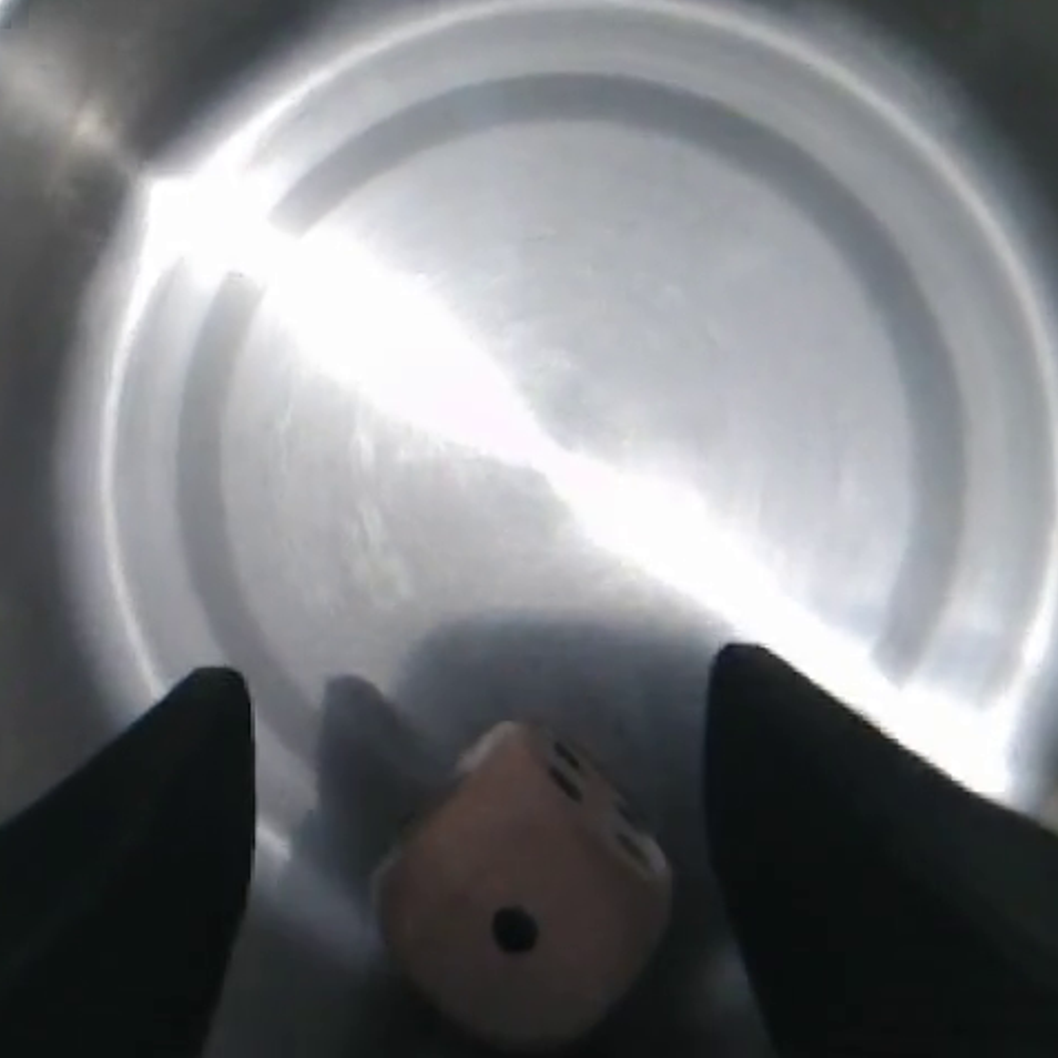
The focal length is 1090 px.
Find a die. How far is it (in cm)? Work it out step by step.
Location: (522, 892)
Edge pixels: (442, 1010), (611, 785)
Size in the image = sqrt((611 - 442)^2 + (1010 - 785)^2) = 281 px
Real size: about 3.4 cm
Depth = focal length * real size / size in the image = 1090 * 3.4 / 281 = 13.2 cm
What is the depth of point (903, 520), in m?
0.154
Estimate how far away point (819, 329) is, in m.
0.158
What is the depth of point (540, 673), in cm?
16.0
